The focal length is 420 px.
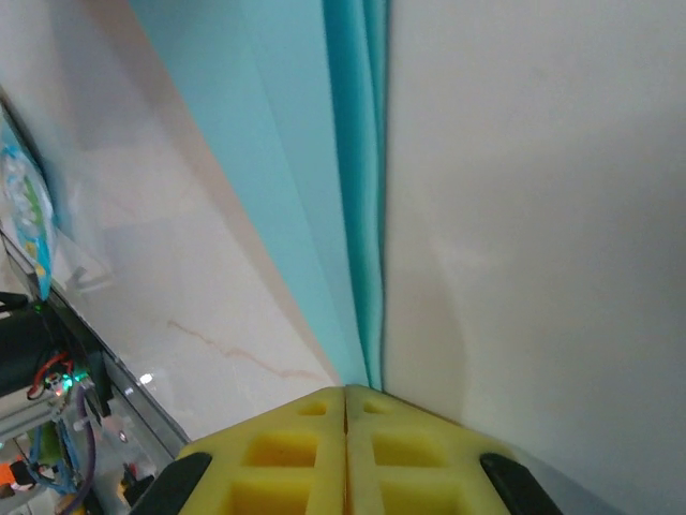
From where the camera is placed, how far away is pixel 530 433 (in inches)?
2.55

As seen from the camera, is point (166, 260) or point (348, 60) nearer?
point (348, 60)

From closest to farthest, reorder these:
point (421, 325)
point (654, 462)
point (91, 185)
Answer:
point (654, 462) → point (421, 325) → point (91, 185)

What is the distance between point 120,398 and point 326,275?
278mm

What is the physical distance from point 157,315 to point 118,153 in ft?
0.226

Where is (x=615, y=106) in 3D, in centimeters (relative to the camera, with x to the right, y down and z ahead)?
(3.0, -1.6, 4.5)

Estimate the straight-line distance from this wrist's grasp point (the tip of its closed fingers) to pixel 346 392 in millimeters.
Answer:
10

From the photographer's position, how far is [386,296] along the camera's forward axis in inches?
3.05

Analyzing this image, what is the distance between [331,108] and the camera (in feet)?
0.234

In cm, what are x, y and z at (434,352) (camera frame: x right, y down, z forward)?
(1.6, 1.7, 7.4)

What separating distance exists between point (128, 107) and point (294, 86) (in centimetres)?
9.1

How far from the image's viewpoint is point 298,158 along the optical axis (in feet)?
0.270

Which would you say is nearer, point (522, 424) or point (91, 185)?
point (522, 424)

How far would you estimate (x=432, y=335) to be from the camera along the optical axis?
0.073 metres

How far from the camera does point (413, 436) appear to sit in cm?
7.1

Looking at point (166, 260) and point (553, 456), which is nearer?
point (553, 456)

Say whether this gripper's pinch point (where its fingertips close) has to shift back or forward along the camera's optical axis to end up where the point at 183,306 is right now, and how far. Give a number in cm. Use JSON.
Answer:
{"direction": "forward", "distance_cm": 6.1}

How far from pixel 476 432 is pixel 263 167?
67 millimetres

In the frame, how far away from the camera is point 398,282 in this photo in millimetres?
76

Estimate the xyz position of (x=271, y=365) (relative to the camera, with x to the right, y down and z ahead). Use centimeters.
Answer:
(-2.0, 3.0, 11.9)

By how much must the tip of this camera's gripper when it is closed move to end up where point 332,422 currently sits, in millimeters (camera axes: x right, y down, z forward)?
(-3, -5, -20)

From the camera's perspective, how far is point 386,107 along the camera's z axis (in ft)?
0.217

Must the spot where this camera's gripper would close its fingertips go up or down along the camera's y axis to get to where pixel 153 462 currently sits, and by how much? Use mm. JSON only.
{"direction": "down", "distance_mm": 99}

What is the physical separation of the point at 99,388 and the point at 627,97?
36.4cm

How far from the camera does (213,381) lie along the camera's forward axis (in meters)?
0.156

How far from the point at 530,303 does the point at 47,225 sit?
0.892 feet

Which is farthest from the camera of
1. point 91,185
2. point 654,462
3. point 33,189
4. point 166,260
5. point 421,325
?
point 33,189
